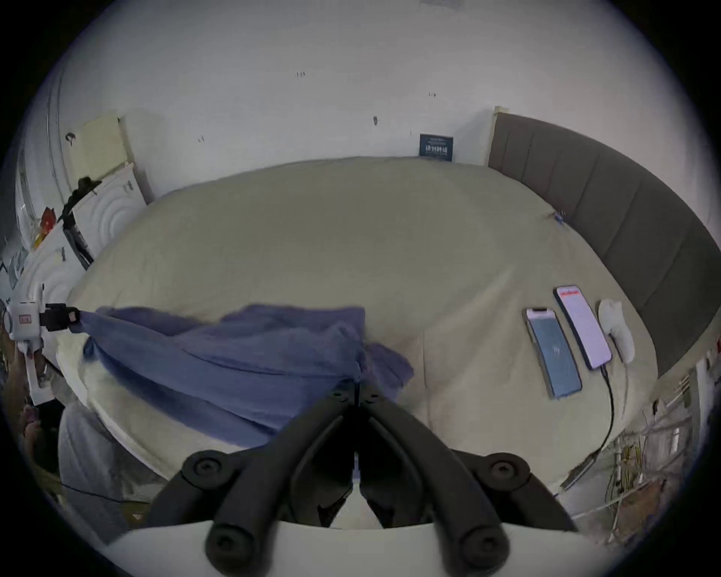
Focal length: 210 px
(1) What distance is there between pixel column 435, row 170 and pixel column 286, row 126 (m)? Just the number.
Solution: 0.743
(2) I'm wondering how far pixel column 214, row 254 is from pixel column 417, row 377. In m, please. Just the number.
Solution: 0.429
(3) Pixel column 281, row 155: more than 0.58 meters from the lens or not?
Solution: Yes.
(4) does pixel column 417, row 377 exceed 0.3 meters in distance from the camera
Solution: No.
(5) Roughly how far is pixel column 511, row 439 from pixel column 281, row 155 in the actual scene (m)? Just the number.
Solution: 1.279
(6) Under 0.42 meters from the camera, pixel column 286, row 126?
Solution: No.
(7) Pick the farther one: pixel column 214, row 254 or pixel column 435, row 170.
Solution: pixel column 435, row 170
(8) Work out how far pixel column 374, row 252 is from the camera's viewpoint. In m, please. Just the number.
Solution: 0.349
